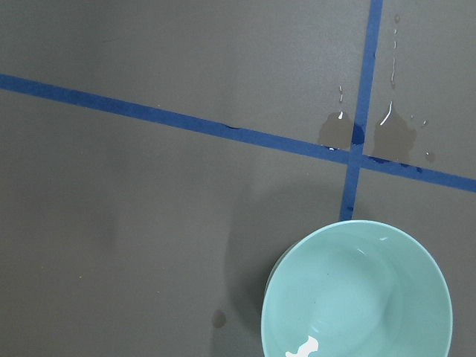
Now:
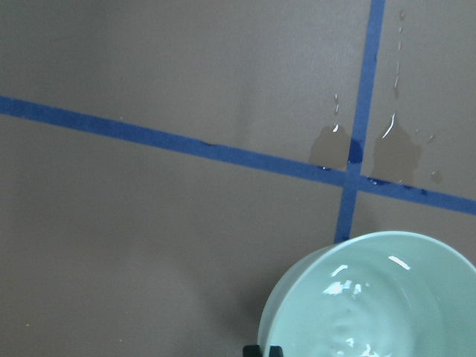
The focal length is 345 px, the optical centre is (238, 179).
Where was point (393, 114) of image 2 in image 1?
[390, 103]
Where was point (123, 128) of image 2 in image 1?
[161, 114]
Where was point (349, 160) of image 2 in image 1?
[352, 141]
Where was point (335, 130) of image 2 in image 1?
[340, 116]
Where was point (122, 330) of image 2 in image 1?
[159, 284]
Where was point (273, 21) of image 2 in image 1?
[285, 25]
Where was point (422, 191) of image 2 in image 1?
[417, 169]
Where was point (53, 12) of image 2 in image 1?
[104, 18]
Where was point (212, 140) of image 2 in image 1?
[235, 124]
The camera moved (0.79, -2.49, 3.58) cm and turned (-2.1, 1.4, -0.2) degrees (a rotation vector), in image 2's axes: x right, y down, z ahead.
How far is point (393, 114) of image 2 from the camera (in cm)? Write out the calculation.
Same point in image 1: (390, 103)
Lens distortion: small
Corrected for the turn = (390, 103) rotated by (2.1, -1.4, 0.2) degrees = (382, 91)
Shift in y = 91 - 114 = -23 px
Pixels from centre = 91 - 179 = -88 px
Depth = (focal length * move down - pixels from centre * move ahead) / shift = (345 * (-2.49) - (-88) * 3.58) / (-23) = (-859.05 - (-315.04)) / (-23) = -544.01 / (-23) = 23.7 cm
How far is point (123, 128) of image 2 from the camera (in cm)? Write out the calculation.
Same point in image 1: (161, 114)
Lens distortion: small
Corrected for the turn = (161, 114) rotated by (2.1, -1.4, 0.2) degrees = (152, 100)
Shift in x = 152 - 123 = 29 px
Pixels from centre = 152 - 238 = -86 px
Depth = (focal length * move right - pixels from centre * move ahead) / shift = (345 * 0.79 - (-86) * 3.58) / 29 = (272.55 - (-307.88)) / 29 = 580.43 / 29 = 20.0 cm
